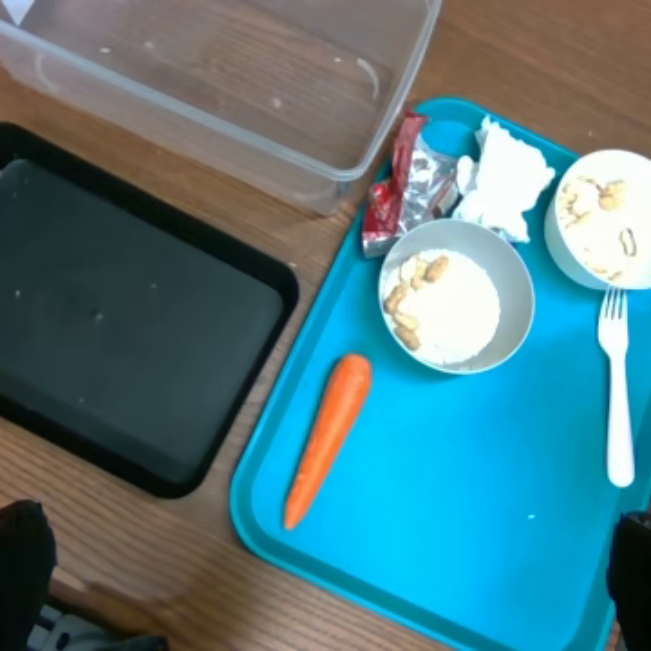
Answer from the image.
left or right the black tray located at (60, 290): left
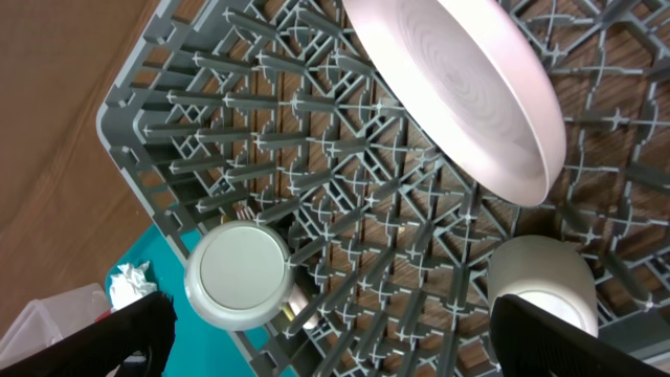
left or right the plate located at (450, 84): right
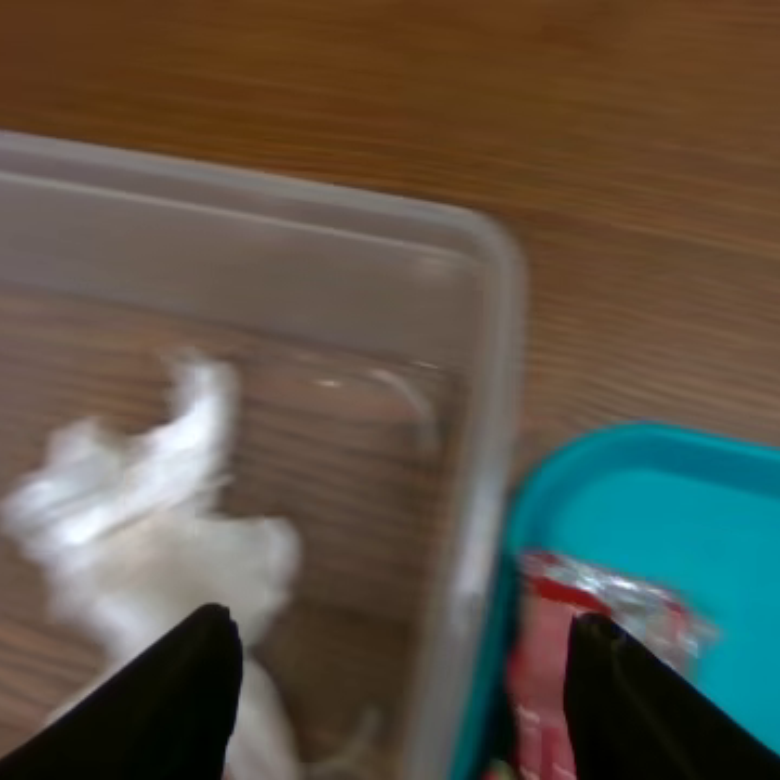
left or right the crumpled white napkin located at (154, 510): left
